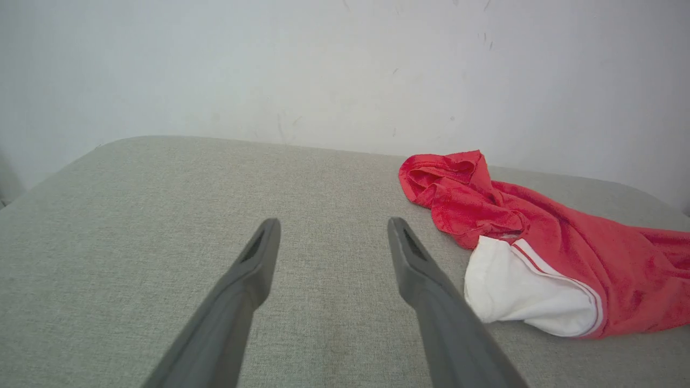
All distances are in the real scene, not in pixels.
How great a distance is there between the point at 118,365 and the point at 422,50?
639 mm

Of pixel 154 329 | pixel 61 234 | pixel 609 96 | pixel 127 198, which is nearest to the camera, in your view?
pixel 154 329

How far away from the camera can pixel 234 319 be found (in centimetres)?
6.7

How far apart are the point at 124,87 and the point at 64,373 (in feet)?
2.047

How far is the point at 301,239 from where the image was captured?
26.4 cm

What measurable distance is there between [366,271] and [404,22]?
50.0 centimetres

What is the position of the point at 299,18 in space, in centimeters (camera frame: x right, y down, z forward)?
(-8.7, -36.2, 49.6)

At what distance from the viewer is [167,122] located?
0.608m

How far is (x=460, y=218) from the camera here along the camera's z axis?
0.975 ft

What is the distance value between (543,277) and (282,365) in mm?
236

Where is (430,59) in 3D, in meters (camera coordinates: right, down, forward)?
(0.179, -0.306, 0.540)

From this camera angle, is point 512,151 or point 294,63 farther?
point 512,151

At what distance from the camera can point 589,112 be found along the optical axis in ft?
1.985

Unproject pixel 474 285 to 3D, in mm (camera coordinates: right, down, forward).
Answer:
(112, 68, 226)

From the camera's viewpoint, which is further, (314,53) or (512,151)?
(512,151)

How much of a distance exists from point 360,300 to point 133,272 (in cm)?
19.5

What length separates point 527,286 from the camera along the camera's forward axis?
0.222 metres

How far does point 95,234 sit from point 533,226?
1.469 feet

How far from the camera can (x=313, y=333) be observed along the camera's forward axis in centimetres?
19.8

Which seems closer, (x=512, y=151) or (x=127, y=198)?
(x=127, y=198)

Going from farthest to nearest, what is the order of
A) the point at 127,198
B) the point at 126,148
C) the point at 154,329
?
the point at 126,148
the point at 127,198
the point at 154,329

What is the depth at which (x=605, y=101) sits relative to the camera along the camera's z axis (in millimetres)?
590

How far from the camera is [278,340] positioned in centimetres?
19.1
